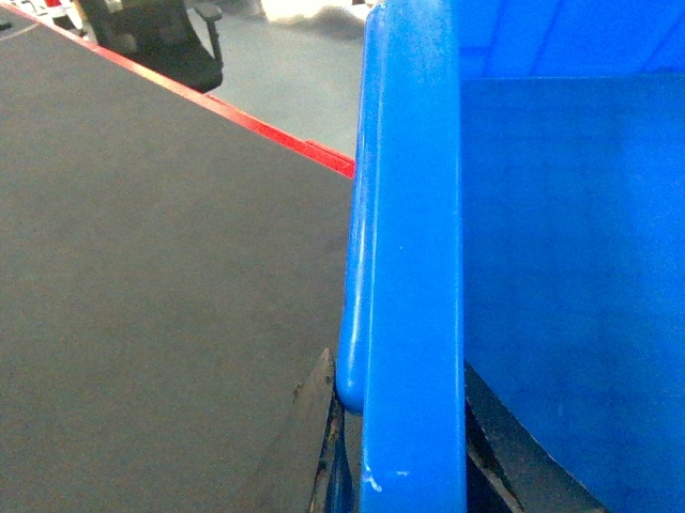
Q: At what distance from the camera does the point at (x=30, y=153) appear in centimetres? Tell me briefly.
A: The depth is 72.0 cm.
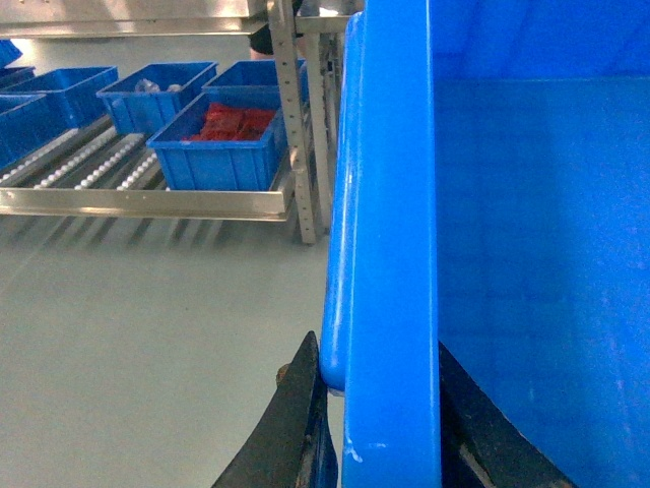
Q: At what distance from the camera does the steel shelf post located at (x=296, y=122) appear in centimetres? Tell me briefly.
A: The depth is 119.0 cm.
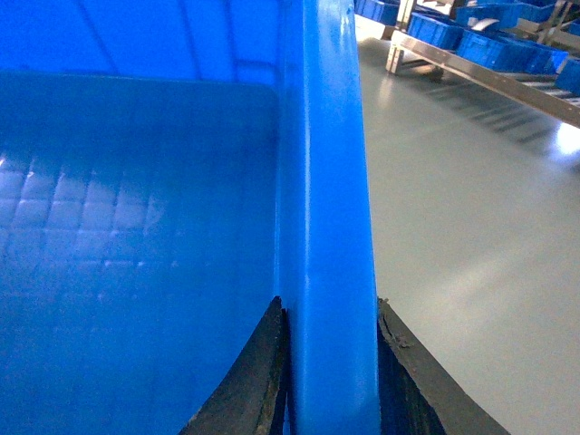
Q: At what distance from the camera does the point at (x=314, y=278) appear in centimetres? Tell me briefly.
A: The depth is 7.5 cm.
